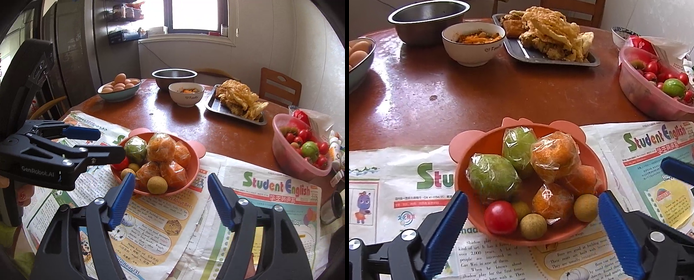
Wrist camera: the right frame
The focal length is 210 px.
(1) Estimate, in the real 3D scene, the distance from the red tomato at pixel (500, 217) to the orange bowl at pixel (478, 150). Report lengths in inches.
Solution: Measured point to point, the red tomato at pixel (500, 217) and the orange bowl at pixel (478, 150) are 3.2 inches apart.
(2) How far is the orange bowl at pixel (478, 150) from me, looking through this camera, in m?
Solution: From the lens, the orange bowl at pixel (478, 150) is about 0.212 meters away.
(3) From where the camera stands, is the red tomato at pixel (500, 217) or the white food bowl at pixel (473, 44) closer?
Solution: In this photo, of the red tomato at pixel (500, 217) and the white food bowl at pixel (473, 44), the one closer to the camera is the red tomato.
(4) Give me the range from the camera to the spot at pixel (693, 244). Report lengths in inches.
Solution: From where the picture was taken, the spot at pixel (693, 244) is about 2.9 inches away.
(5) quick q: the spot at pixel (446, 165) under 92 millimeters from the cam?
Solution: no
